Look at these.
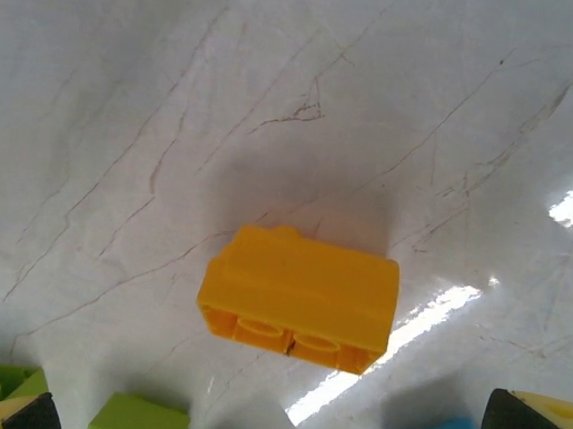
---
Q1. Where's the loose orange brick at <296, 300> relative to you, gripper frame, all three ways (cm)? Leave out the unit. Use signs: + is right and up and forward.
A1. 0.7, 1.5, 2.3

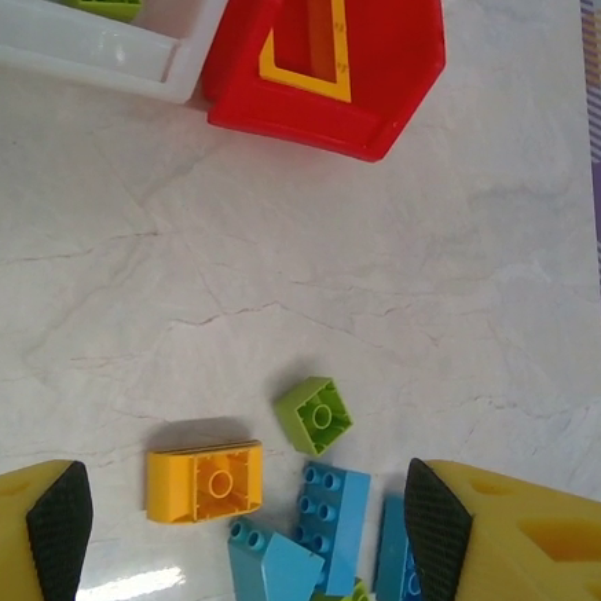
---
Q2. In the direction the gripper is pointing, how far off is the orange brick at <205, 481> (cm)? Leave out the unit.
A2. 12.3

